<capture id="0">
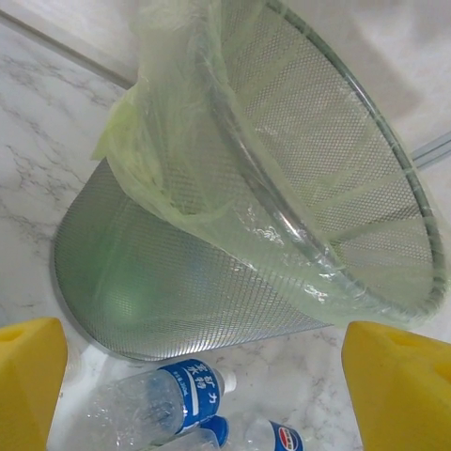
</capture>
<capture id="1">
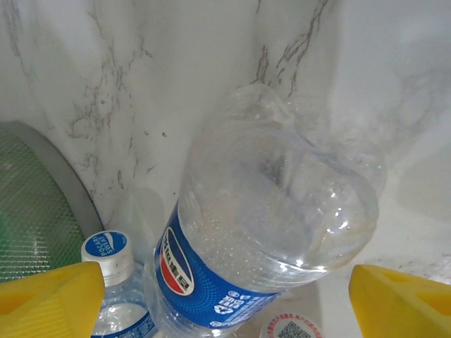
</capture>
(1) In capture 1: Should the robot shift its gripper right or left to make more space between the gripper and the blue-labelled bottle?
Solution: right
